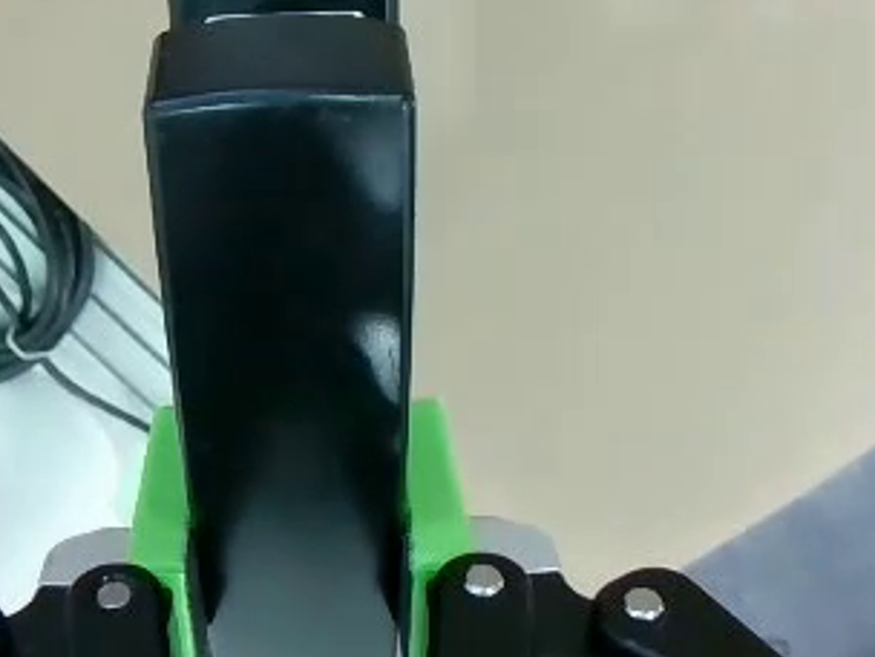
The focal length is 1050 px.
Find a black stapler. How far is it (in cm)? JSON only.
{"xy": [277, 355], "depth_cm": 10.7}
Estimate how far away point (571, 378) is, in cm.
43.2
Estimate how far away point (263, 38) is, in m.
0.10
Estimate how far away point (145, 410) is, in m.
0.62
